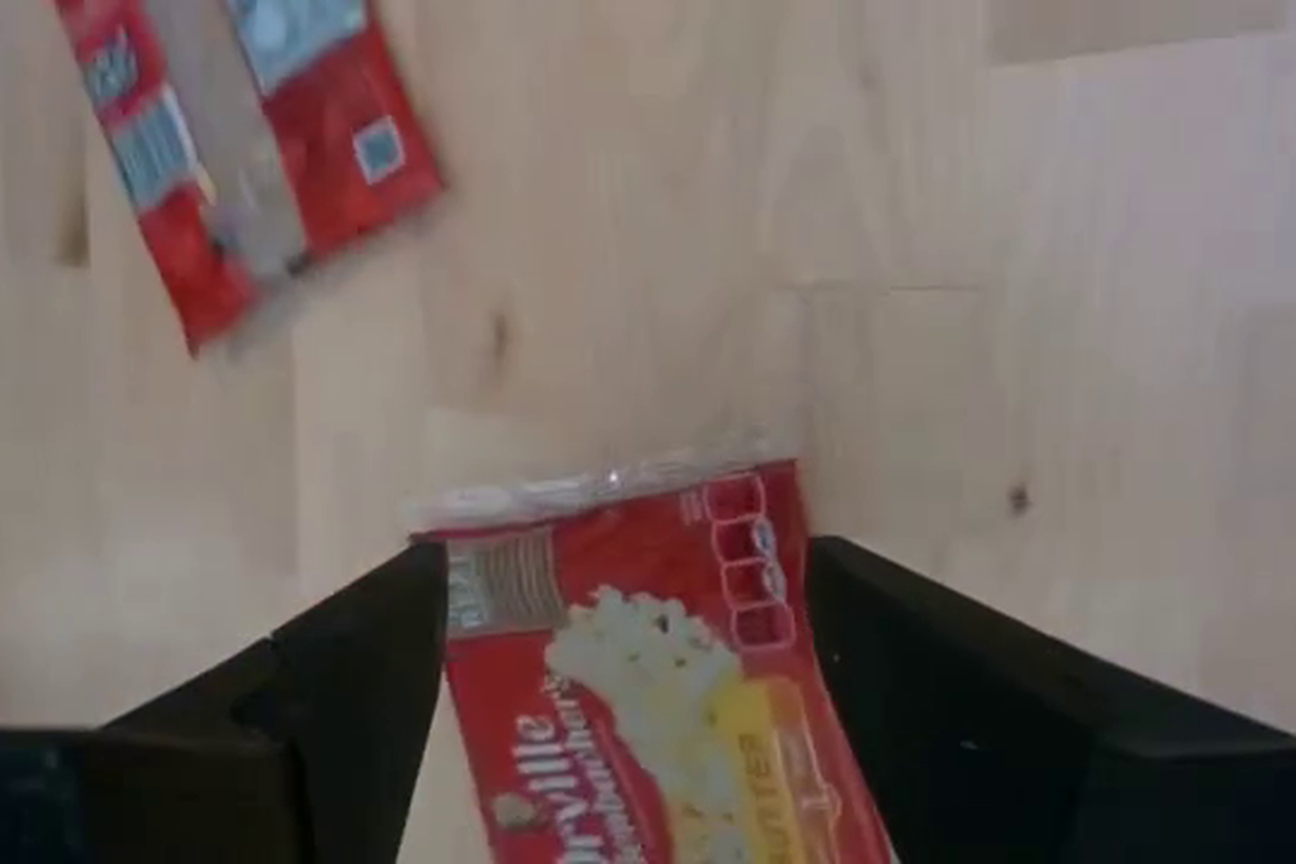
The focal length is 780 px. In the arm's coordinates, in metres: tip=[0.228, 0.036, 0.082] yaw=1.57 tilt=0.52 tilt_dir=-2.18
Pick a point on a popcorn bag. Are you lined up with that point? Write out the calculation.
Popcorn bag: at (243, 87)
Where the gripper would land: (738, 494)
Offset right in the picture ≈ -0.142 m
Offset up in the picture ≈ 0.112 m
Picture right, in the arm's axes = (cos(yaw), sin(yaw)) = (cos(1.57), sin(1.57)) = (0.001, 1.000)
Picture up, in the arm's axes = (-sin(yaw), cos(yaw)) = (-1.000, 0.001)
Move = offset right · picture right + offset up · picture up = -0.142 · (0.001, 1.000) + 0.112 · (-1.000, 0.001) = (-0.112, -0.142) m
Goal = tip + move = (0.228, 0.036) + (-0.112, -0.142) = (0.116, -0.106) m
Length of the move = √((-0.112)² + (-0.142)²) = 0.181 m
Lined up (within 0.02 m)? 0.181 ≥ 0.02, so no
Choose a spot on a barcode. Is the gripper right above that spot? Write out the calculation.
Barcode: at (152, 145)
Where the gripper would land: (738, 494)
Offset right in the picture ≈ -0.179 m
Offset up in the picture ≈ 0.100 m
Picture right, in the arm's axes = (cos(yaw), sin(yaw)) = (cos(1.57), sin(1.57)) = (0.001, 1.000)
Picture up, in the arm's axes = (-sin(yaw), cos(yaw)) = (-1.000, 0.001)
Move = offset right · picture right + offset up · picture up = -0.179 · (0.001, 1.000) + 0.100 · (-1.000, 0.001) = (-0.100, -0.179) m
Goal = tip + move = (0.228, 0.036) + (-0.100, -0.179) = (0.128, -0.143) m
Length of the move = √((-0.100)² + (-0.179)²) = 0.205 m
Lined up (within 0.02 m)? 0.205 ≥ 0.02, so no
